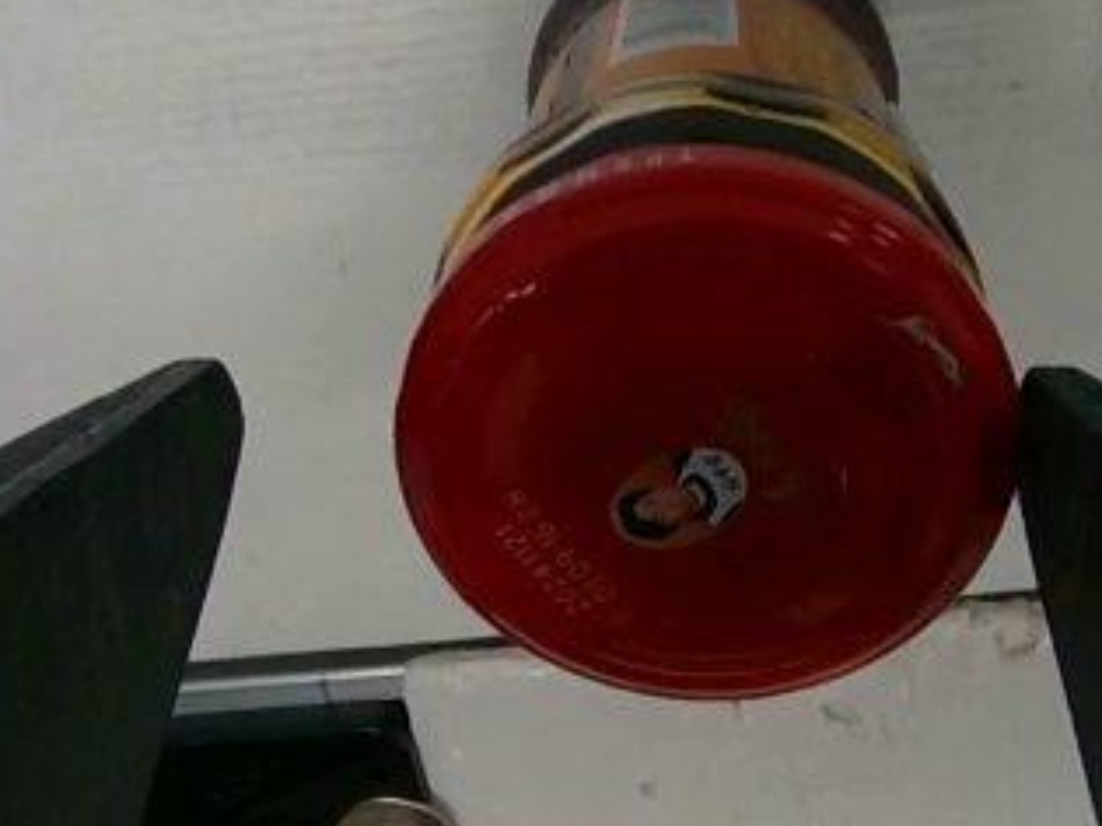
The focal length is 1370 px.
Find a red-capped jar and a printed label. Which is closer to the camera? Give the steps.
Red-capped jar: pixel (708, 407), depth ≈ 13.5 cm
Printed label: pixel (676, 12), depth ≈ 19.6 cm
Depths: 13.5 < 19.6
Answer: red-capped jar
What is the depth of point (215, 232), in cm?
28.0
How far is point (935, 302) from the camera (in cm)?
13.1
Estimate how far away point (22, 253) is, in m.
0.284
